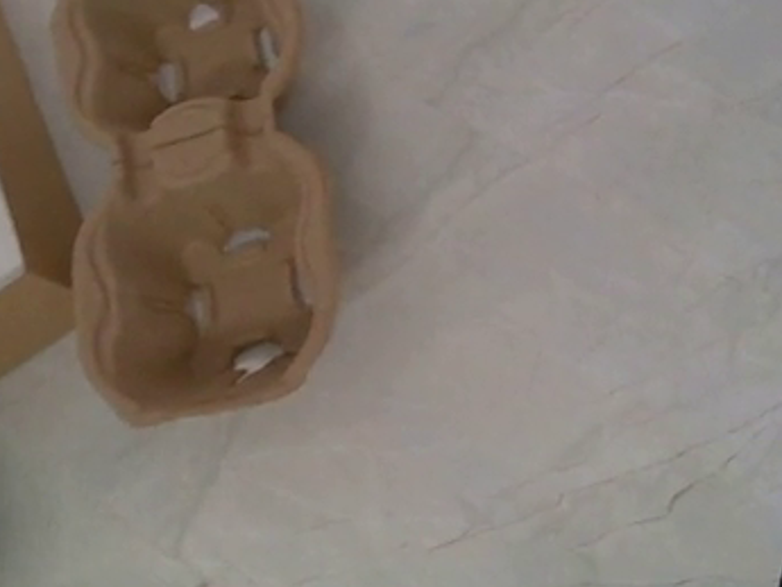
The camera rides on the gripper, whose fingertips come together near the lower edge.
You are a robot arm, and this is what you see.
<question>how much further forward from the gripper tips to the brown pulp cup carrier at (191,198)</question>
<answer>approximately 25.1 cm</answer>
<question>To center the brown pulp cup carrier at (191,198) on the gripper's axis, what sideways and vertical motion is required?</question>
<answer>left: 5.9 cm and down: 6.5 cm</answer>
